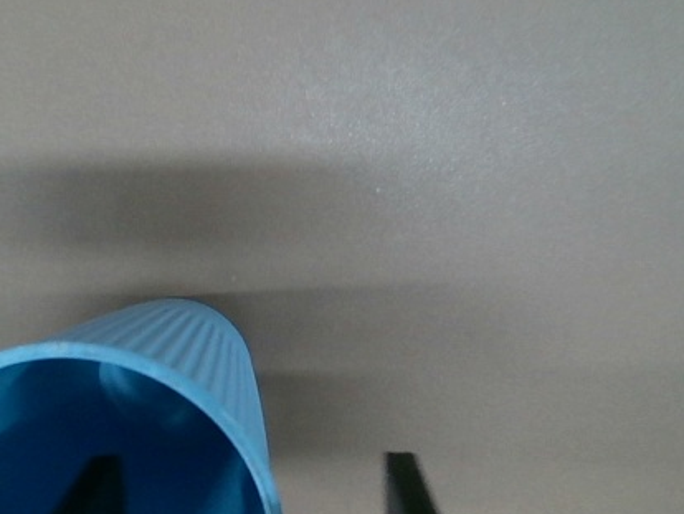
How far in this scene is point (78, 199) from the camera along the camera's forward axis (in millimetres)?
218

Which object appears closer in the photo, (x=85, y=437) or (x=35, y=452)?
(x=35, y=452)

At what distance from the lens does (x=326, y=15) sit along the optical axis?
215mm

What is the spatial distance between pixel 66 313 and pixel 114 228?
0.036 meters

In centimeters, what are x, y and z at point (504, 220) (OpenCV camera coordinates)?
(5.7, -1.3, 22.9)

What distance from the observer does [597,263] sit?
0.767 ft

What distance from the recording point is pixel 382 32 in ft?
0.711

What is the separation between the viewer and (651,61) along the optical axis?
0.225 m

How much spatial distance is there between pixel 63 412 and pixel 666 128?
225 millimetres

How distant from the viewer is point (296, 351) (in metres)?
0.231

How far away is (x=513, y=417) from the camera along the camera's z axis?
0.788ft

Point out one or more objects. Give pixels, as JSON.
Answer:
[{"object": "cup", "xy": [175, 344]}]

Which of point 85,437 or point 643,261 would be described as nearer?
point 85,437

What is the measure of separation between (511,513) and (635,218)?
0.118 m

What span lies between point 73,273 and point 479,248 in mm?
145

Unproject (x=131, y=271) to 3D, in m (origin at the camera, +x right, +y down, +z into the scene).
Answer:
(-0.075, 0.005, 0.223)

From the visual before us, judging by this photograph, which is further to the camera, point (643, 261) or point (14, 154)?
point (643, 261)

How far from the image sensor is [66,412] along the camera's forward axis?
20.3 cm
